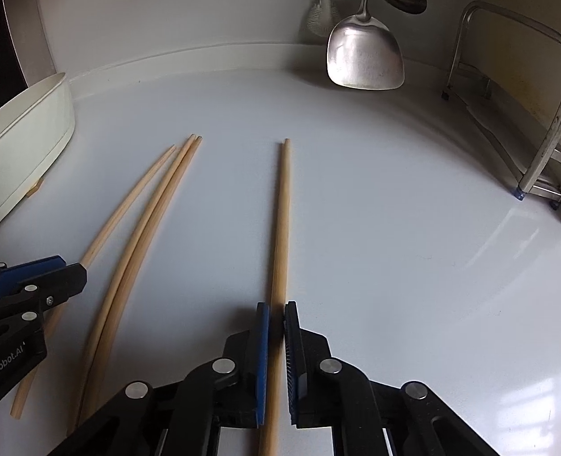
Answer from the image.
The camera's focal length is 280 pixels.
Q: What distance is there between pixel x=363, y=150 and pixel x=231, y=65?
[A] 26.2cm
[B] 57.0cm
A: A
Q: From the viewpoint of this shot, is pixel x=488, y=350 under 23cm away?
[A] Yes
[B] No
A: A
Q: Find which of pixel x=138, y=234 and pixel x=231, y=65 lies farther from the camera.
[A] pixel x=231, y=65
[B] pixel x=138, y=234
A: A
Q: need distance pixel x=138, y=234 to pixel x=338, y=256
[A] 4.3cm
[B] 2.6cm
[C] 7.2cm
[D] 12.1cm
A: D
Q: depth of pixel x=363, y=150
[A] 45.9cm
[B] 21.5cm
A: B
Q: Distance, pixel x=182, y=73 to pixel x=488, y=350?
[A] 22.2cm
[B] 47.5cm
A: B
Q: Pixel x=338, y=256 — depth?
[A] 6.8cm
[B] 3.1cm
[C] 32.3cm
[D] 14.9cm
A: D
